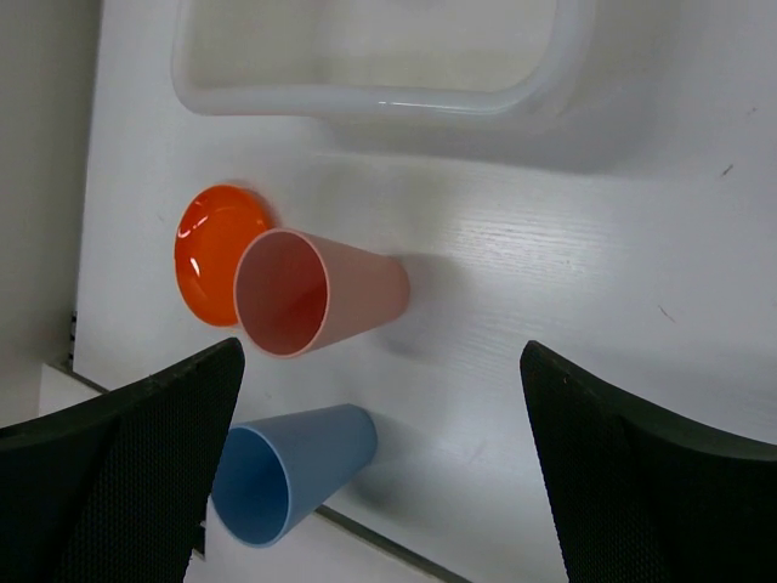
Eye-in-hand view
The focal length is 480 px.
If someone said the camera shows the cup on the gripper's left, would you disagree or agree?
agree

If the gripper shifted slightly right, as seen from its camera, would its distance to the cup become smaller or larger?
larger

